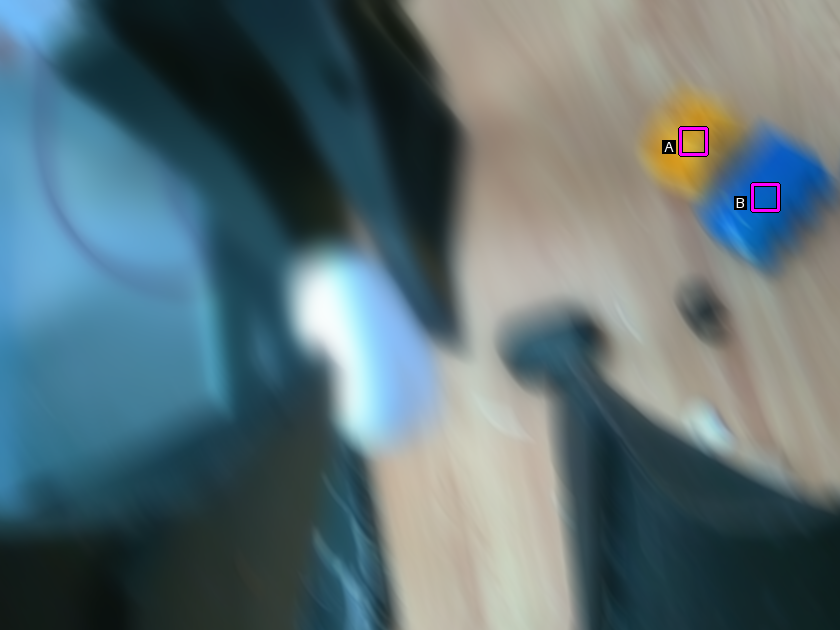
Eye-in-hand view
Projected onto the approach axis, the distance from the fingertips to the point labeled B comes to 0.203 m.
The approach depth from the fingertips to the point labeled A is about 0.231 m.
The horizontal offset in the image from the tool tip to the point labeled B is 0.168 m right.
